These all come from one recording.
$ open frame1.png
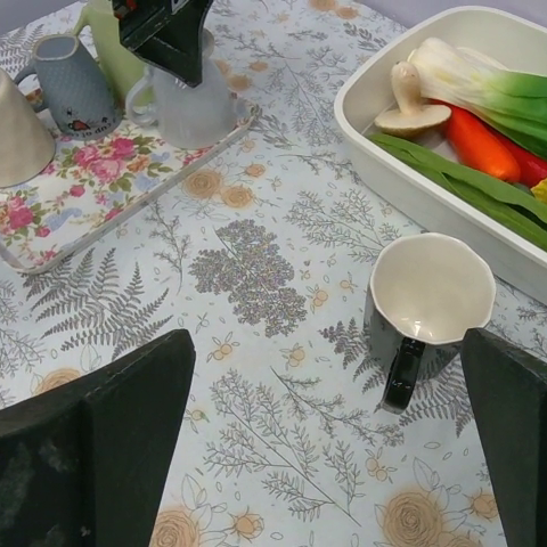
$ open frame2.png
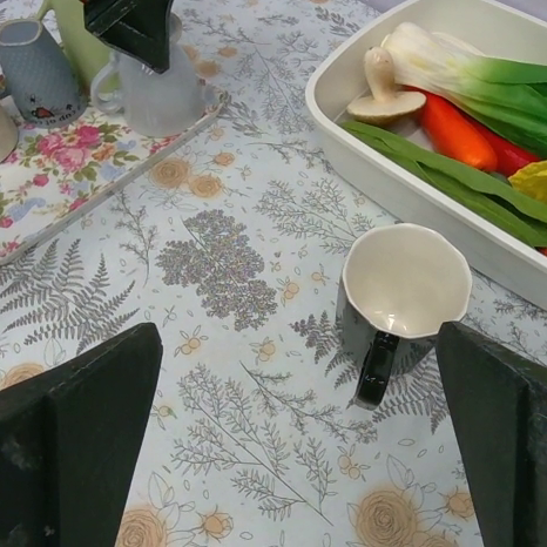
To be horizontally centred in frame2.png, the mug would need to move left.
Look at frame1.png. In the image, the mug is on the right.
